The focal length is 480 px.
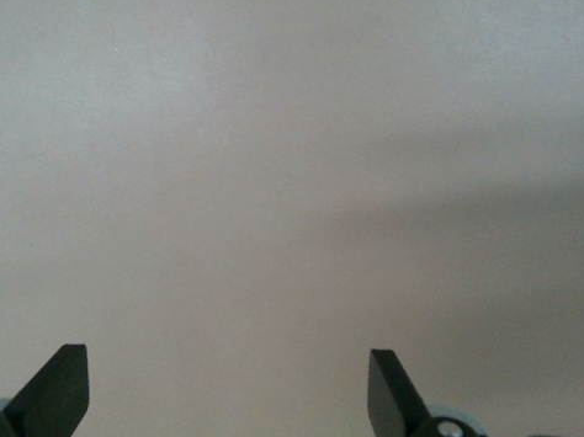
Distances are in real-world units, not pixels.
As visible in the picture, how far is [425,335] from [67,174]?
0.495 m

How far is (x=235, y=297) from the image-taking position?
0.611 metres

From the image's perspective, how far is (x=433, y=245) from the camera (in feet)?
1.968

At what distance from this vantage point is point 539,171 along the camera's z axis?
1.908 ft

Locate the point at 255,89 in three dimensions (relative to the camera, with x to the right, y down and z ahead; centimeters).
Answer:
(-4.3, -15.3, 55.5)

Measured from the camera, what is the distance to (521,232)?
598 mm

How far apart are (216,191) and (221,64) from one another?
151 mm

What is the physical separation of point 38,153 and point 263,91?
0.288 meters

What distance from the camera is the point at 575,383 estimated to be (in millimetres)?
641

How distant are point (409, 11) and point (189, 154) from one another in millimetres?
304

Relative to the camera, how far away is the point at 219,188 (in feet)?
1.904

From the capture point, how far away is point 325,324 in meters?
0.620

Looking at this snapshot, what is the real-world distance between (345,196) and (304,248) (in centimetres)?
8.1

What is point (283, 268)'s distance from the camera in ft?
1.980

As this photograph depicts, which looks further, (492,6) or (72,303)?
(72,303)

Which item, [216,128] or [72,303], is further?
[72,303]

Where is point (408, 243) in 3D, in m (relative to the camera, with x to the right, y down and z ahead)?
(0.142, 0.029, 0.599)

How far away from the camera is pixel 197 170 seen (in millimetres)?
575

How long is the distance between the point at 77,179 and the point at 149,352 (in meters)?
0.245

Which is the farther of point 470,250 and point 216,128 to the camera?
point 470,250

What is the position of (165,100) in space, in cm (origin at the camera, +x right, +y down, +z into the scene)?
(-15.1, -14.2, 55.6)
